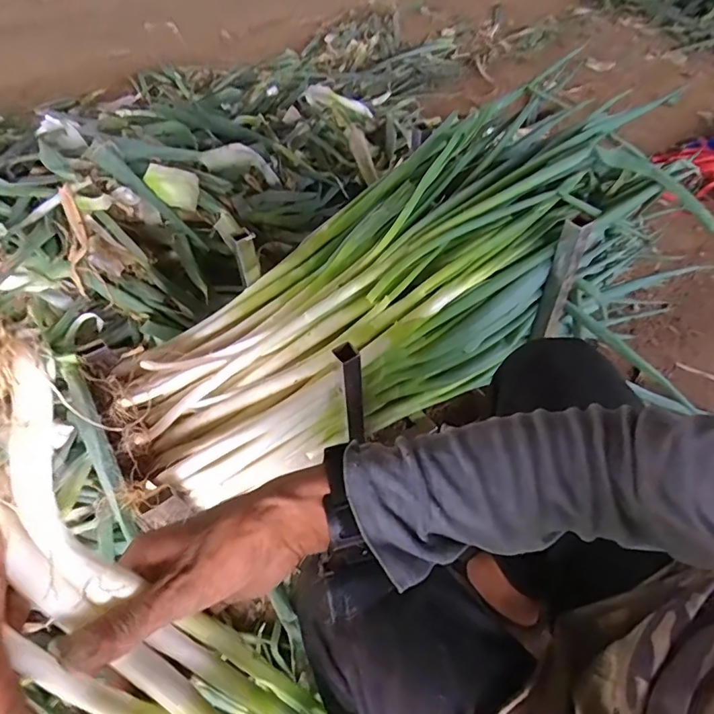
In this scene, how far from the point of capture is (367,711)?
0.41 meters

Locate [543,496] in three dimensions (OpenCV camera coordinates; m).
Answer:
(0.127, 0.095, 0.340)

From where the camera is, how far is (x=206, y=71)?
6.697 feet

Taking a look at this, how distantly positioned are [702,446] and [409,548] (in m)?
0.19

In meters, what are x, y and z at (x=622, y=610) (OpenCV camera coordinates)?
(0.228, 0.217, 0.427)

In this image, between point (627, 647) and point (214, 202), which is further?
point (214, 202)

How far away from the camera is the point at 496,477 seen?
0.33 m

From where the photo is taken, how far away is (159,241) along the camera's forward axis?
101.8 centimetres

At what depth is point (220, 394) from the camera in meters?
0.64

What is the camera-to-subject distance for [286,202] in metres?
1.21

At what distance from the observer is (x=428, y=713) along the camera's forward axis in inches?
14.95

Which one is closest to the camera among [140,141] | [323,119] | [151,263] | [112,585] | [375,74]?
[112,585]

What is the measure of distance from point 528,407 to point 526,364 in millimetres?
48

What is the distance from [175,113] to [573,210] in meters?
1.33

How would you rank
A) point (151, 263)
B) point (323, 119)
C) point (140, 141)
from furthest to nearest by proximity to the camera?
point (323, 119) > point (140, 141) > point (151, 263)

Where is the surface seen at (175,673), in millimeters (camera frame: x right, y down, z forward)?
(-114, 198, 313)

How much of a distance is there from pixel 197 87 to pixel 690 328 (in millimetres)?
1875

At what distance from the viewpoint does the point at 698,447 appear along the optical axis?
0.30 m

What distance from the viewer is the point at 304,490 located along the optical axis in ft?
1.06

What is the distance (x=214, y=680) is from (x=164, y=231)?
0.88m

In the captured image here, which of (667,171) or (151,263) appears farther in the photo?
(151,263)

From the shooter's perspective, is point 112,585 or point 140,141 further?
point 140,141

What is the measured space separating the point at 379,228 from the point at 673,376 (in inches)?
27.55
